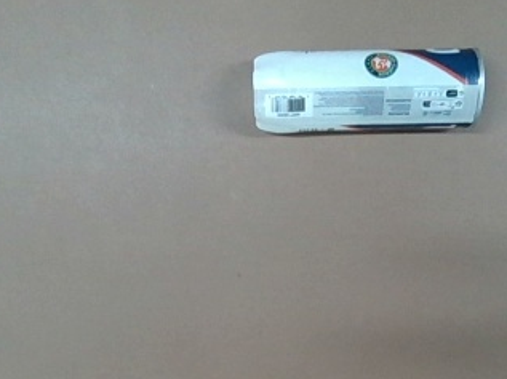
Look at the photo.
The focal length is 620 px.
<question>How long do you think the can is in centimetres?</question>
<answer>About 21.0 cm, I think.</answer>
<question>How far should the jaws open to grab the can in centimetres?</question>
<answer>Something like 7.2 cm.</answer>
